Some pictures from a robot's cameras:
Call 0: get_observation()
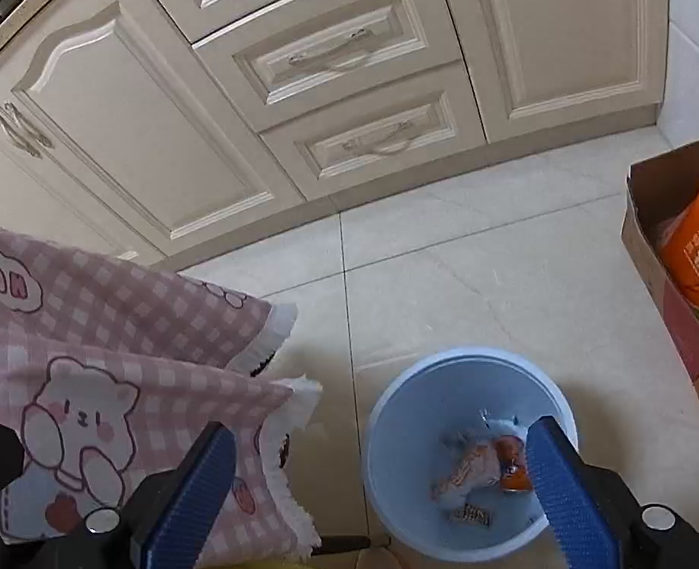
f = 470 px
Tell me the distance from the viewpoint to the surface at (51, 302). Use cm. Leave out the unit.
29.9
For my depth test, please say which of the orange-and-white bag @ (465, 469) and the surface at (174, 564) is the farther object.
orange-and-white bag @ (465, 469)
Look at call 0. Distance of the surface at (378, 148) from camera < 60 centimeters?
no
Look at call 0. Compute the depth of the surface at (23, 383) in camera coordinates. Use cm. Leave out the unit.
19.7
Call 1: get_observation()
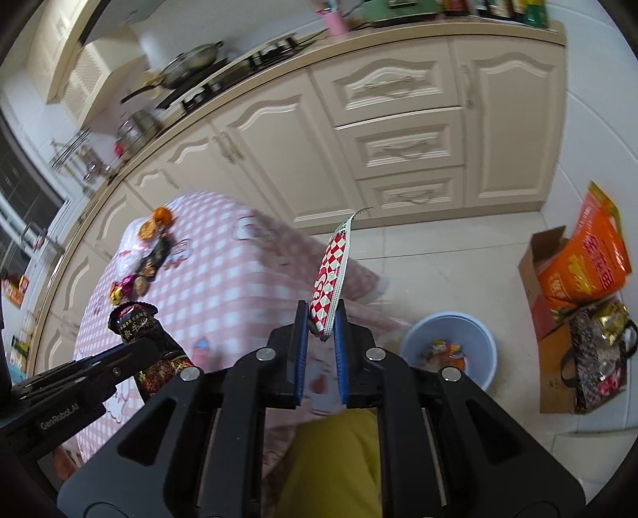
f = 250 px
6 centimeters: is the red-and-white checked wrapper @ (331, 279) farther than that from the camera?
yes
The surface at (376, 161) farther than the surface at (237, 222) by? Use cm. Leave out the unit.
52.1
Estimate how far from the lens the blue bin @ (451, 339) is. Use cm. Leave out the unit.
63.4
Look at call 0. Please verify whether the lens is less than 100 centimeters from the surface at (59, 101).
yes
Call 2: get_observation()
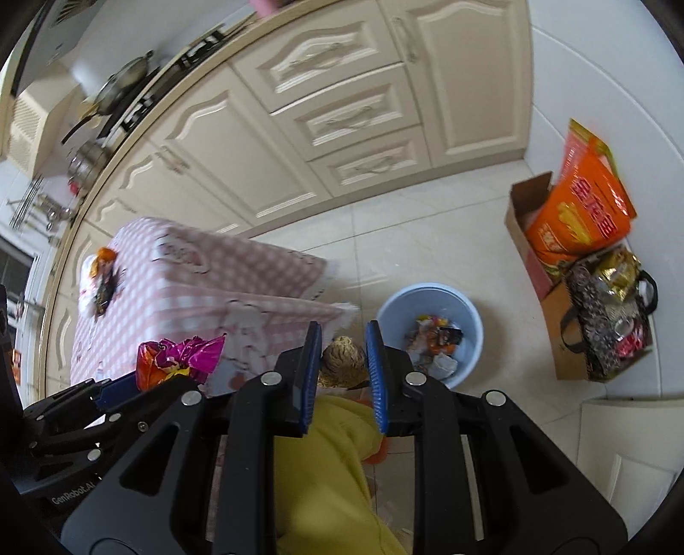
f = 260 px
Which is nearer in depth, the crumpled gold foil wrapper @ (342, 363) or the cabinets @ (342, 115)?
crumpled gold foil wrapper
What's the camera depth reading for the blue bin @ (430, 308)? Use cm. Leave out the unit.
68.5
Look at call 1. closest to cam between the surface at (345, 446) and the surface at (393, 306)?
surface at (345, 446)
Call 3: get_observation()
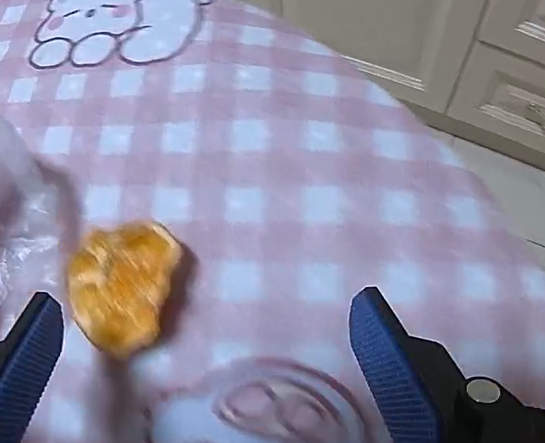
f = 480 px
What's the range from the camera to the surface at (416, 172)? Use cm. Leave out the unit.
15.2
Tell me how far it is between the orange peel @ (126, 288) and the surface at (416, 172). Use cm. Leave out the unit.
9.7
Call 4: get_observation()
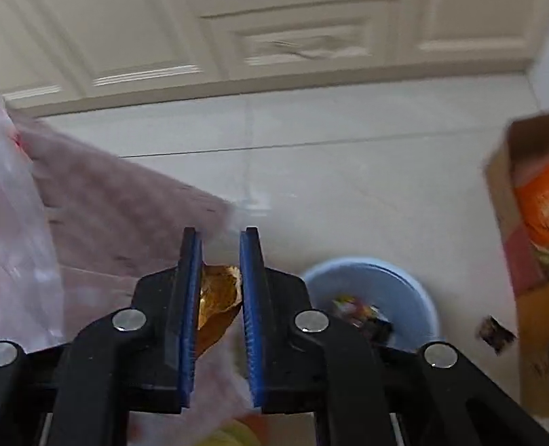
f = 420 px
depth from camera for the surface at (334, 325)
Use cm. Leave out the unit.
8.7
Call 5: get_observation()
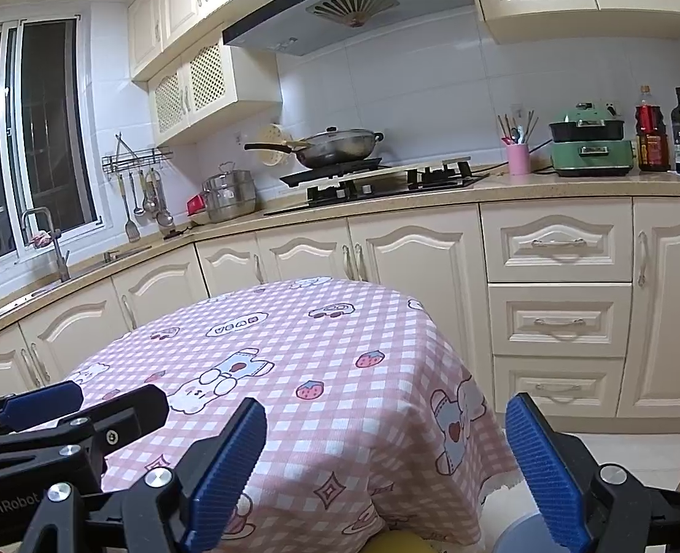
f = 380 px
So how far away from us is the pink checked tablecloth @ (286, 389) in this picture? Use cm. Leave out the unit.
33.8
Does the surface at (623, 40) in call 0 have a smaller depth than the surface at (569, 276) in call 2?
no
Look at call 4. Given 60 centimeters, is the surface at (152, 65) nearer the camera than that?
no
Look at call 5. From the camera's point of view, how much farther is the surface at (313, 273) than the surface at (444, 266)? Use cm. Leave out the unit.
25.7
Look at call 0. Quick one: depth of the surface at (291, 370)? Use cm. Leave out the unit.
94.0
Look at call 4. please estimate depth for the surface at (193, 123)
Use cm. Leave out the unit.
104.9
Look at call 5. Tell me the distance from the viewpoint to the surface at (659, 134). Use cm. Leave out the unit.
80.9
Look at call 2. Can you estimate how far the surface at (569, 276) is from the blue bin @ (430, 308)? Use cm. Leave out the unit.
38.2
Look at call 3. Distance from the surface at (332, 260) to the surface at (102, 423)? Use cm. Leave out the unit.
8.4
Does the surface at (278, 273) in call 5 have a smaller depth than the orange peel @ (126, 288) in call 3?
no
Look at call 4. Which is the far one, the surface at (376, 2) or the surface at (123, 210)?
surface at (376, 2)
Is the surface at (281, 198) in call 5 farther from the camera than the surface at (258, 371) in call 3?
yes
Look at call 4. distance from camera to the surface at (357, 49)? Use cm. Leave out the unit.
87.1
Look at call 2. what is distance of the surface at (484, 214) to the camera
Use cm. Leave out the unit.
83.9
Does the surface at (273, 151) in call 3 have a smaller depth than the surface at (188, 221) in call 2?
yes
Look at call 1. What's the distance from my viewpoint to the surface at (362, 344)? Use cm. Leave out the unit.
8.6
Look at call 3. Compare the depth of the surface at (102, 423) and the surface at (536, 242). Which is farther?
surface at (536, 242)
